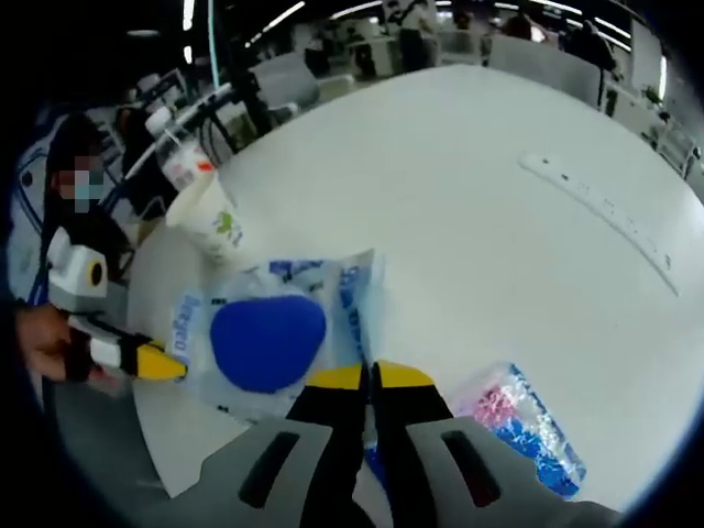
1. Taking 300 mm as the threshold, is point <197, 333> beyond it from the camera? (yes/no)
No
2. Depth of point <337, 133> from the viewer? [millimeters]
339 mm
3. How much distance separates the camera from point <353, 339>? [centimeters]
13.5 cm
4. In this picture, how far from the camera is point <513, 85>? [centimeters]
40.4 cm
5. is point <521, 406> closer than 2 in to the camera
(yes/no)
No
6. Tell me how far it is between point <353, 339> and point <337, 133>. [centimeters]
32.5 cm
